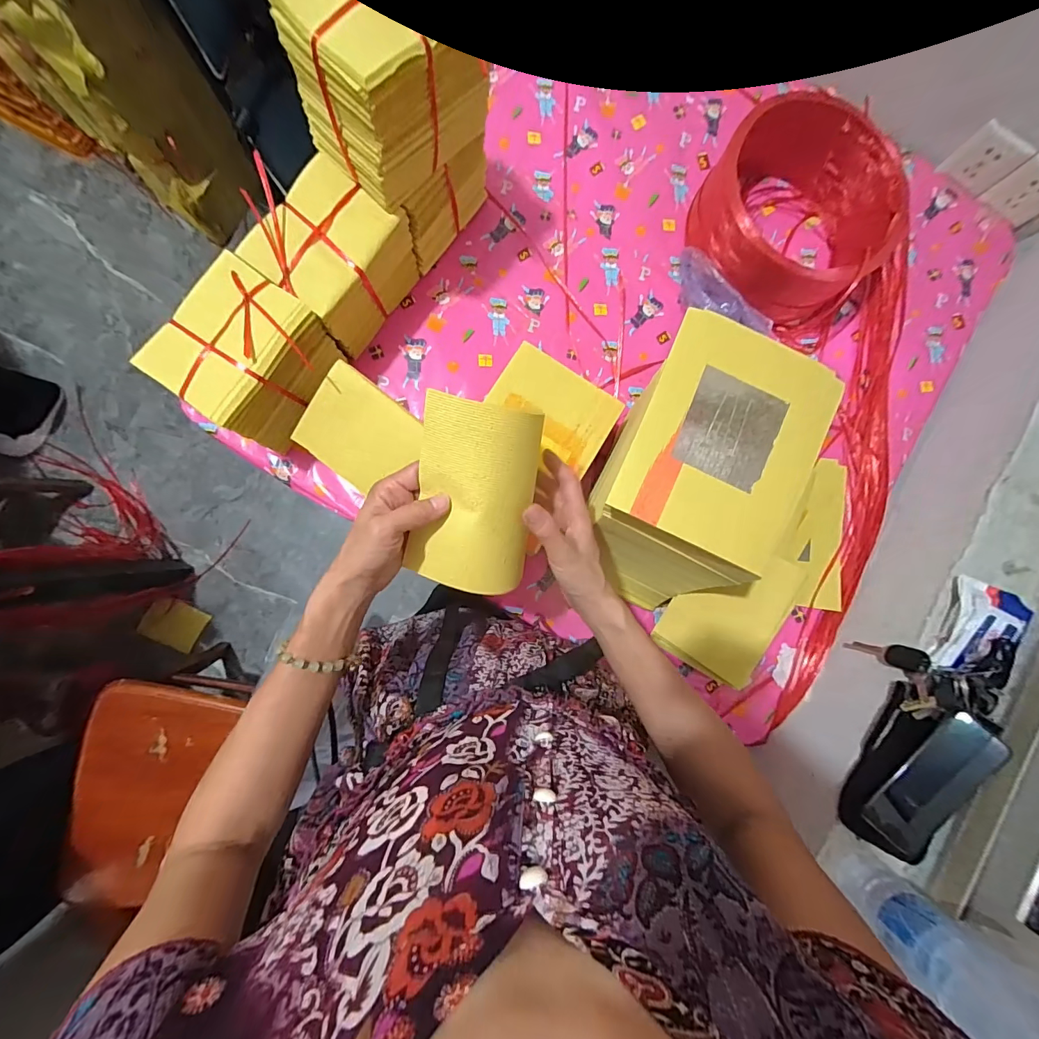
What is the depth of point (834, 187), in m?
0.597
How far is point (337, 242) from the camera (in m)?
0.513
